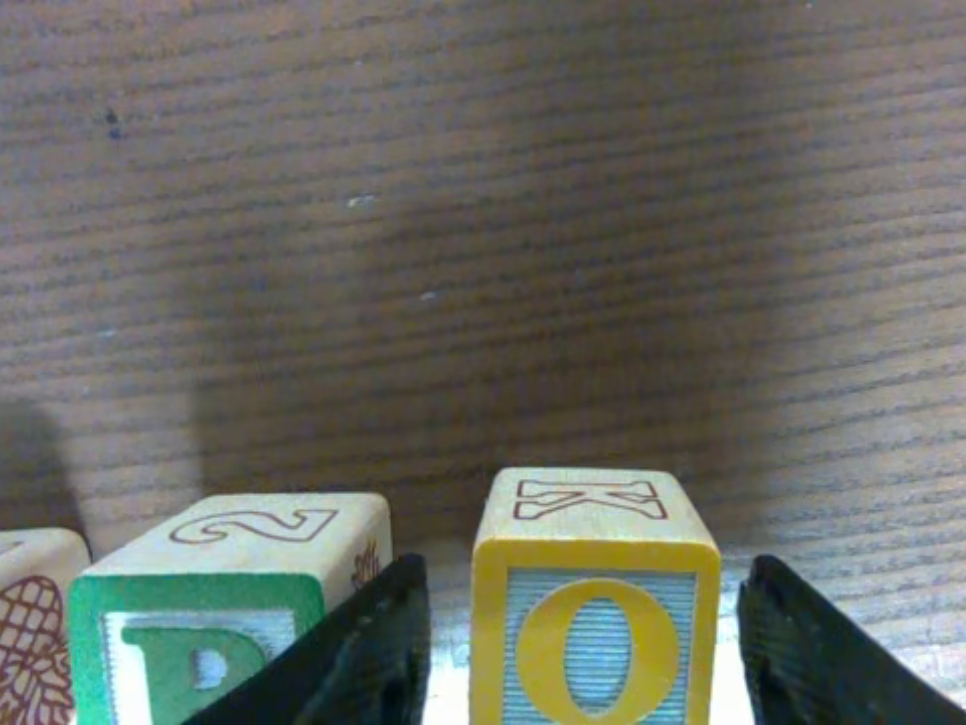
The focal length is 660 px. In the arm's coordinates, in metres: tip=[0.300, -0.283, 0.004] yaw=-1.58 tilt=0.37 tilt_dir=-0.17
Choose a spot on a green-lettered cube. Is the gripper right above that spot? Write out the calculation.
Green-lettered cube: pixel (216, 635)
Going straight down, the gripper lands at: (573, 594)
Gap right in the picture ≈ -0.043 m
Gap up in the picture ≈ 0.003 m
Picture right, in the arm's axes = (cos(yaw), sin(yaw)) = (cos(-1.58), sin(-1.58)) = (-0.009, -1.000)
Picture up, in the arm's axes = (-sin(yaw), cos(yaw)) = (1.000, -0.009)
Move = gap right × picture right + gap up × picture up = -0.043 × (-0.009, -1.000) + 0.003 × (1.000, -0.009) = (0.003, 0.043) m
Target = tip + move = (0.300, -0.283) + (0.003, 0.043) = (0.303, -0.240) m
Distance to move = √(0.003² + 0.043²) = 0.043 m
Lined up (within 0.02 m)? 0.043 ≥ 0.02, so no
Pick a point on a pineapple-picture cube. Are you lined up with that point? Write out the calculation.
Pineapple-picture cube: pixel (3, 629)
Going straight down, the gripper lands at: (573, 594)
Gap right in the picture ≈ -0.077 m
Gap up in the picture ≈ -0.003 m
Picture right, in the arm's axes = (cos(yaw), sin(yaw)) = (cos(-1.58), sin(-1.58)) = (-0.009, -1.000)
Picture up, in the arm's axes = (-sin(yaw), cos(yaw)) = (1.000, -0.009)
Move = gap right × picture right + gap up × picture up = -0.077 × (-0.009, -1.000) + (-0.003) × (1.000, -0.009) = (-0.002, 0.077) m
Target = tip + move = (0.300, -0.283) + (-0.002, 0.077) = (0.298, -0.206) m
Distance to move = √((-0.002)² + 0.077²) = 0.077 m
Lined up (within 0.02 m)? 0.077 ≥ 0.02, so no
